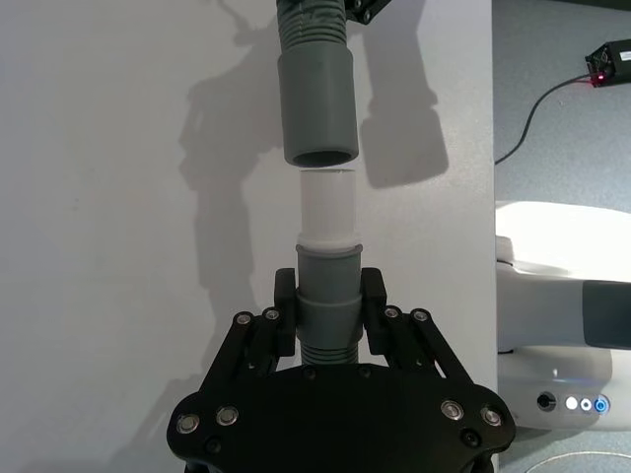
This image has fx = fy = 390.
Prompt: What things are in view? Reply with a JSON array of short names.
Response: ["black gripper", "grey hose fitting with white tube", "grey hose fitting with open end", "pale flat surface", "black box with a red light", "black cable", "white and grey machine", "grey floor"]

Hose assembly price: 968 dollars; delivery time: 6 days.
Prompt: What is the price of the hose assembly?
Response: The hose assembly costs 968 dollars.

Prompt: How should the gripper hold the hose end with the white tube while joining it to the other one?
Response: Grip it firmly by the grey cuff and keep the white tube straight and in line with the opening.

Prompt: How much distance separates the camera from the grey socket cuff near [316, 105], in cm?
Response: 15.2

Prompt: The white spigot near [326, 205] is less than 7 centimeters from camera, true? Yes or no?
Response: no

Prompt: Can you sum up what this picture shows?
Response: A black gripper holds a grey ribbed hose end with a white tube sticking out of it, lined up with the open end of another grey hose fitting over a pale flat surface.

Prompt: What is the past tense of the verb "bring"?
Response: Brought

